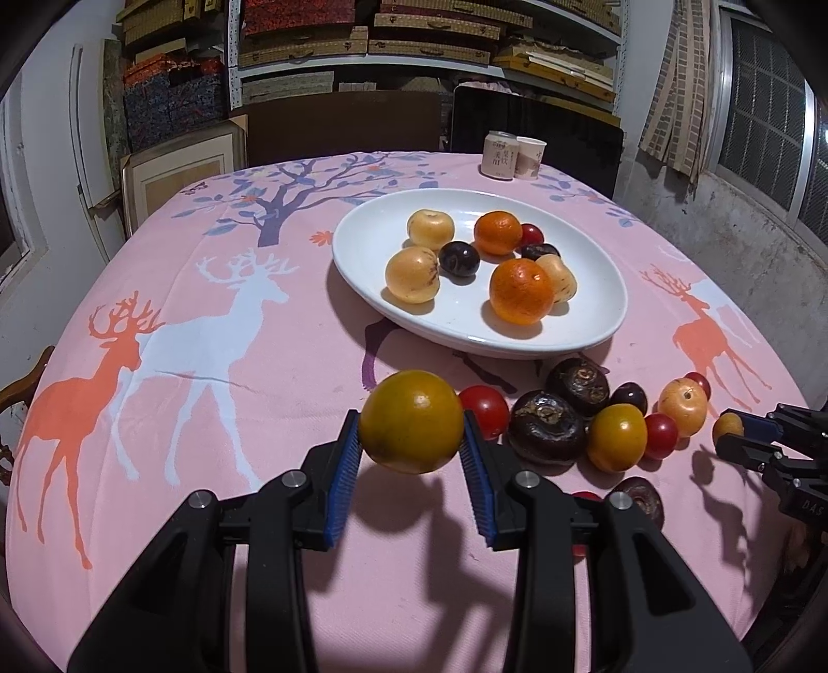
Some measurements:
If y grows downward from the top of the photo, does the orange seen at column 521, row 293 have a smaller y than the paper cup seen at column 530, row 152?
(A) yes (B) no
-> (B)
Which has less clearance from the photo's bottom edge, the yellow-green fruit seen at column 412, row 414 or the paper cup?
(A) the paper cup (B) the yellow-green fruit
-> (B)
